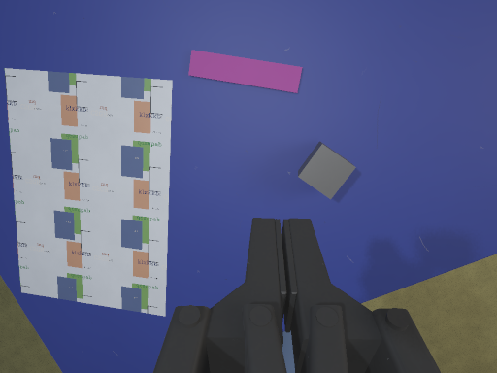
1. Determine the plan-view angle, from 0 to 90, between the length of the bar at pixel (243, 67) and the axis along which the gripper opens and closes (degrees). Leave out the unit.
9
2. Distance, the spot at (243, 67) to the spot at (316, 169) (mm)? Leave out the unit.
134
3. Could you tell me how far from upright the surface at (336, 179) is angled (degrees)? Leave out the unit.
90
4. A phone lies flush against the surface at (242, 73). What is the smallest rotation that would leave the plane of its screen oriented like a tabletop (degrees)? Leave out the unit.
0
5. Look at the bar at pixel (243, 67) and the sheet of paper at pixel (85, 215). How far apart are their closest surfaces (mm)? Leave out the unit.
21
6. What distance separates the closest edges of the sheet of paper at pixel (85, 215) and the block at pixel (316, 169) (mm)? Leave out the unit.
150
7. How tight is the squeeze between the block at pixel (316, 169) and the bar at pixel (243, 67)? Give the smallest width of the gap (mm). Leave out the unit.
56
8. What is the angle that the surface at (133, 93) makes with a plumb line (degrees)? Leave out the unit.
90
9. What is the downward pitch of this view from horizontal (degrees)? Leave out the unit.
76
